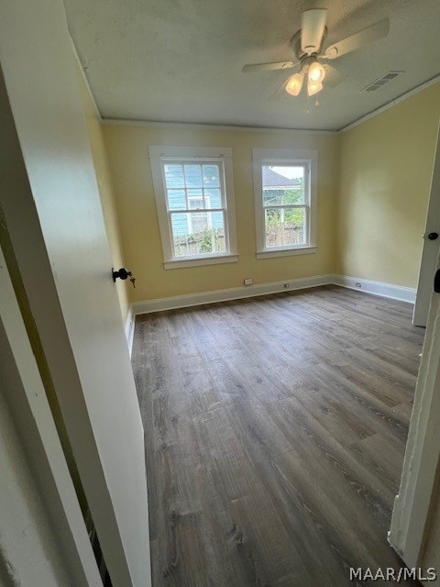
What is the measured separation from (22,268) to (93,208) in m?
0.61

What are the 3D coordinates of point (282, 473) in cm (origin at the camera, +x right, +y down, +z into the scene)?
(30, 85, 112)

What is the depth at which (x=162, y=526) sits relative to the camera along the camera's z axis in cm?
95

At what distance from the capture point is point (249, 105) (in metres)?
2.85

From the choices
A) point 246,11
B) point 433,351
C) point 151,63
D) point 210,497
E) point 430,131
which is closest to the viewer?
point 433,351

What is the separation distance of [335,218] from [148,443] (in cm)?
435

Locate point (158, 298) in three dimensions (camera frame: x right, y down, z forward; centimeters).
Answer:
(-95, 8, 360)

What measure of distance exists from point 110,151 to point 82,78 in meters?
1.01

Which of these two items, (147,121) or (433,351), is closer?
(433,351)

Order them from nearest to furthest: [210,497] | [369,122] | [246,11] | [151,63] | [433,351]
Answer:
[433,351] → [210,497] → [246,11] → [151,63] → [369,122]

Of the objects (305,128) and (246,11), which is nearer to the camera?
(246,11)

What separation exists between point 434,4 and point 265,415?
3015 millimetres

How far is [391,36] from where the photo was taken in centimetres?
191

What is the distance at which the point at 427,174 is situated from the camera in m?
2.79

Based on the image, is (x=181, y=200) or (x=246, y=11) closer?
(x=246, y=11)

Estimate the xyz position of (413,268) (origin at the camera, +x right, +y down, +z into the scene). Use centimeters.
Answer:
(255, -33, 310)

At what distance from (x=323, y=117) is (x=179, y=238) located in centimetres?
265

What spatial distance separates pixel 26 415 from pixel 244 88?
126 inches

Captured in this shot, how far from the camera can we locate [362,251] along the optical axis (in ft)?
12.4

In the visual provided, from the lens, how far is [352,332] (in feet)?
8.22

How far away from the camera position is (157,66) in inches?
81.5

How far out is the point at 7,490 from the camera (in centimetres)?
27

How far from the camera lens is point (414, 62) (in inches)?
89.4
